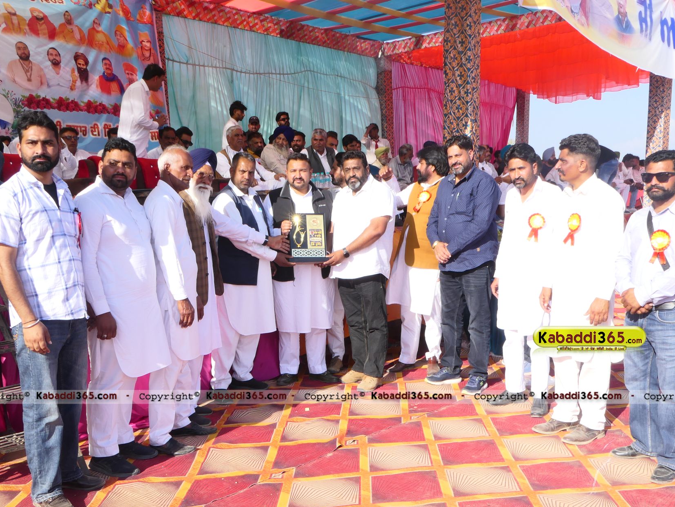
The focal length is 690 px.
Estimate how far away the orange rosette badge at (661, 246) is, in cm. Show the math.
Edge pixels: (660, 229), (660, 264)
Physical size ≈ 17.7 cm
Size in the image = 264 - 229 = 35 px
Distance = focal length · physical size / size in the image = 690 · 17.7 / 35 = 348.9 cm
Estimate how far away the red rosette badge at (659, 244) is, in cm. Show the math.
Edge pixels: (662, 229), (660, 264)
Physical size ≈ 17.7 cm
Size in the image = √((662 - 660)² + (264 - 229)²) = 35 px
Distance = focal length · physical size / size in the image = 690 · 17.7 / 35 = 348.9 cm
